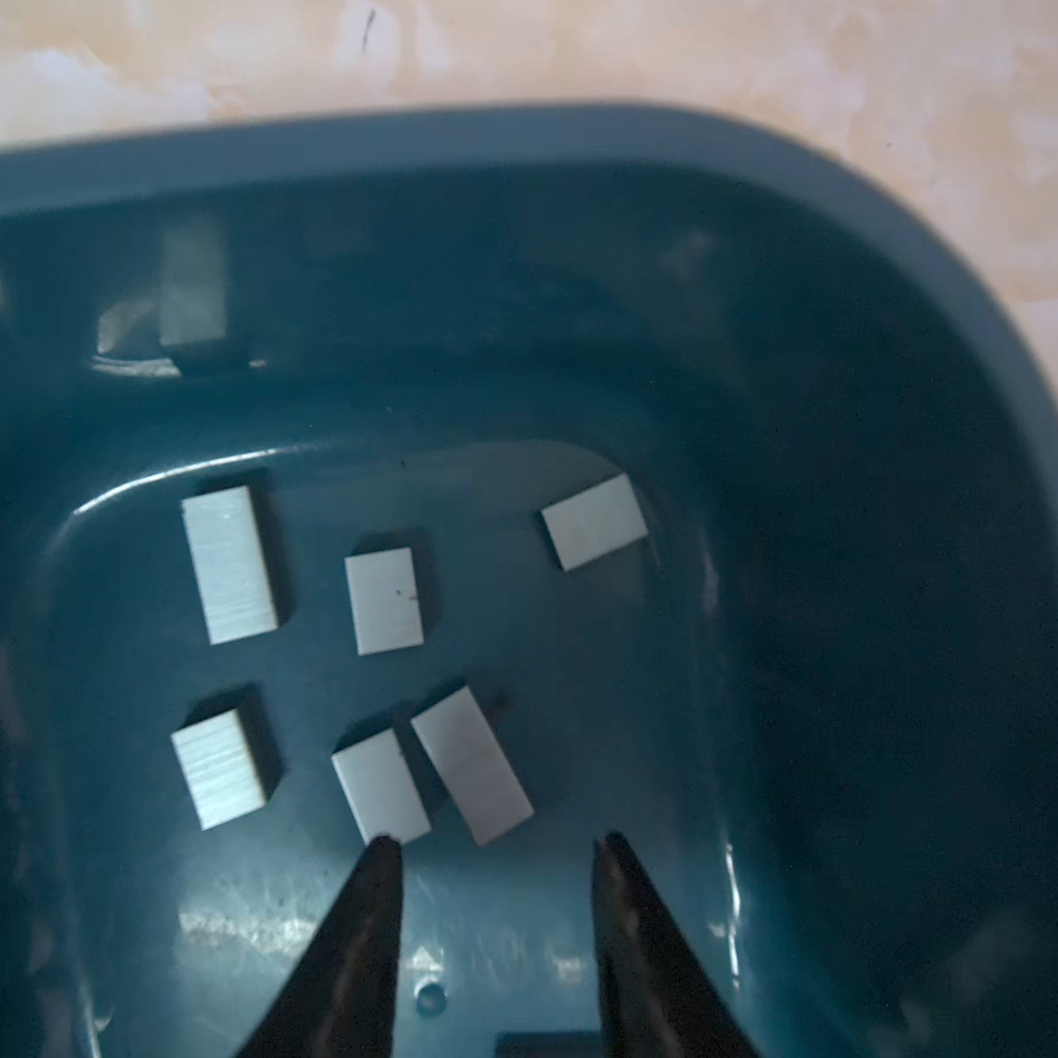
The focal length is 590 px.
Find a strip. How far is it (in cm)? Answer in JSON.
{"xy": [379, 799], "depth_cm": 11.2}
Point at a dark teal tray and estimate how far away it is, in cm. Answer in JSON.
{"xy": [295, 155], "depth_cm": 5.3}
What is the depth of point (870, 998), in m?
0.096
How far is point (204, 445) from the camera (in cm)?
10.7
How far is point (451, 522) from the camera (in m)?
0.115
